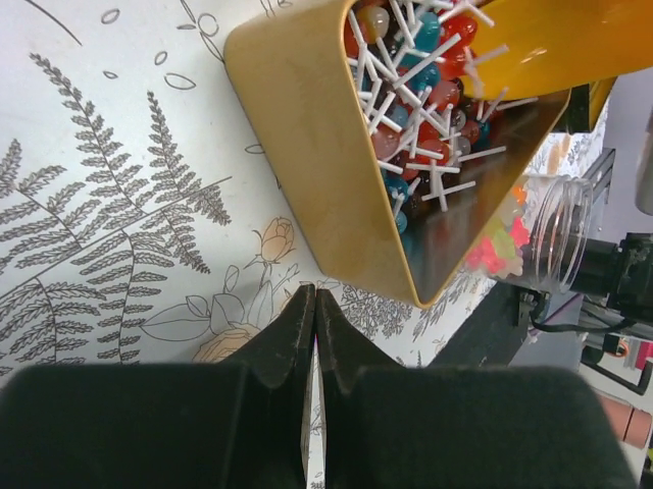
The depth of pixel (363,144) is 0.11 meters.
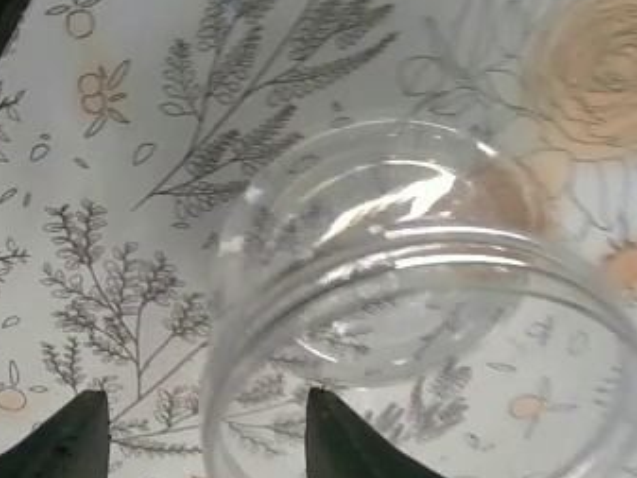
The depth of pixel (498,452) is 0.23 meters.
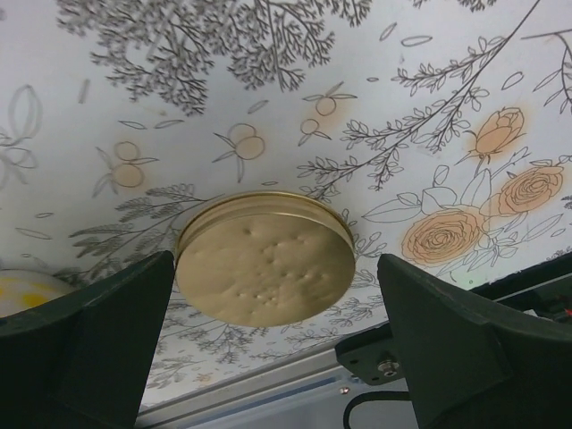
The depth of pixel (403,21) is 0.10 meters.
